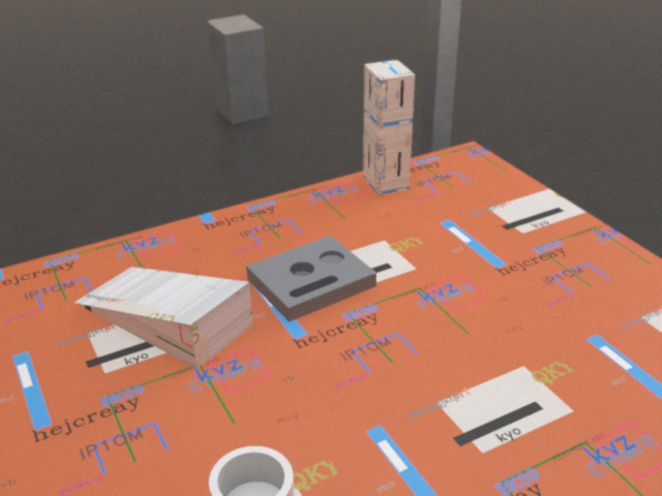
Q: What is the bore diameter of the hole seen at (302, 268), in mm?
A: approximately 22 mm
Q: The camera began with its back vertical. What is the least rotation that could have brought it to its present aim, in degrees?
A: approximately 33°
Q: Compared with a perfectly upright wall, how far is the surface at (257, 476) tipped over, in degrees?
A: approximately 2°
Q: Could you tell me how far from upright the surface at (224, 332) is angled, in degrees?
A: approximately 0°
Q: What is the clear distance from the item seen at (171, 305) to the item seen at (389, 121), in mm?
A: approximately 235 mm
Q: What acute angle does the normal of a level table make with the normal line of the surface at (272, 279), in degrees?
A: approximately 0°
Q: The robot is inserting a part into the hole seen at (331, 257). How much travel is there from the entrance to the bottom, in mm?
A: approximately 5 mm
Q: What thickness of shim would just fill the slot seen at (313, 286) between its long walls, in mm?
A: approximately 11 mm
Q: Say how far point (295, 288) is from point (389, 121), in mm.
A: approximately 215 mm
